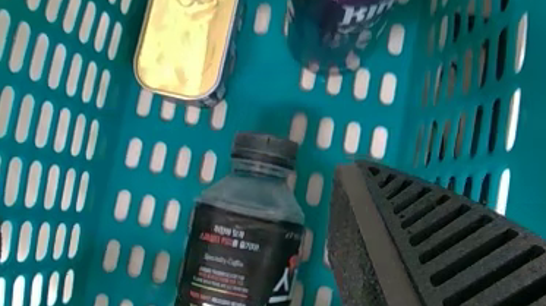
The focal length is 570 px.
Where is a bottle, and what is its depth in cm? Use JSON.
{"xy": [246, 227], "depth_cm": 31.4}
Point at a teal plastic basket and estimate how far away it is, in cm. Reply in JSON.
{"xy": [492, 92], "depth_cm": 25.5}
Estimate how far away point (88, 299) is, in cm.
39.1
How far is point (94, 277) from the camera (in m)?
0.393
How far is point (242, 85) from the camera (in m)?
0.395
